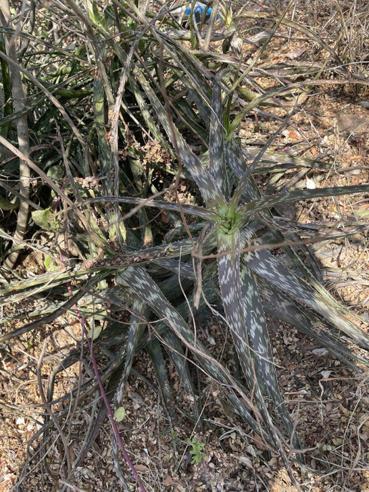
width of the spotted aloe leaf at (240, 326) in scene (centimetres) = 4.8
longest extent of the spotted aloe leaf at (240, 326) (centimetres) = 40.8
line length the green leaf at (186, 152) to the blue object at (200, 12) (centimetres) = 82.0
